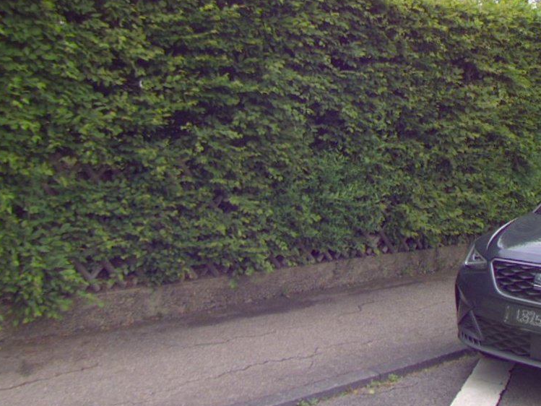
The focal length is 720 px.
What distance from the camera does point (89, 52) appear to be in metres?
4.95

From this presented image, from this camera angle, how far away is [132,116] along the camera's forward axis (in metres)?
5.23

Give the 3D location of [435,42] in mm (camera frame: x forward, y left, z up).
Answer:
(7135, -1688, 1567)

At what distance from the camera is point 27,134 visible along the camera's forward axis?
487 centimetres

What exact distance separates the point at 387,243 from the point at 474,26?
2380mm

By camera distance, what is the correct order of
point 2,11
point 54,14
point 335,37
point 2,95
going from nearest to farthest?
point 2,11
point 54,14
point 2,95
point 335,37

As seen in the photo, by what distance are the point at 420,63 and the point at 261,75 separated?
6.53 feet

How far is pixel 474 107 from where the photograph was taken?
7857mm

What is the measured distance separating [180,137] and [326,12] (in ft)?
5.43

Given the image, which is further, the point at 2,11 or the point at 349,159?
the point at 349,159

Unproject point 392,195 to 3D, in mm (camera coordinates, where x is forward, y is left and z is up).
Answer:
(7383, -1268, 80)

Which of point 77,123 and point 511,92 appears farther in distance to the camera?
point 511,92

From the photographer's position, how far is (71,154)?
5.20 metres

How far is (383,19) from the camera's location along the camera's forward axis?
6508 millimetres

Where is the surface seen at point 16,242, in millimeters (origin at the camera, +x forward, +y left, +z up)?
(4915, 1701, -247)

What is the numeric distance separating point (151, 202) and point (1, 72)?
1461mm

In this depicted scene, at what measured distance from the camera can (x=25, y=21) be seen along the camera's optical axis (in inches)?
182

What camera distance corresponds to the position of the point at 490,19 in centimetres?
751

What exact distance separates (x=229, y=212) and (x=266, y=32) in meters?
1.48

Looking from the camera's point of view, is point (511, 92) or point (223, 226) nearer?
point (223, 226)

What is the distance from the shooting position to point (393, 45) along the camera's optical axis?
6.71 m

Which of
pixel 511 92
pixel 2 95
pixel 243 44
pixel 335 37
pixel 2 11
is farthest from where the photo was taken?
pixel 511 92

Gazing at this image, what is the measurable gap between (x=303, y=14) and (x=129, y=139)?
1.87m
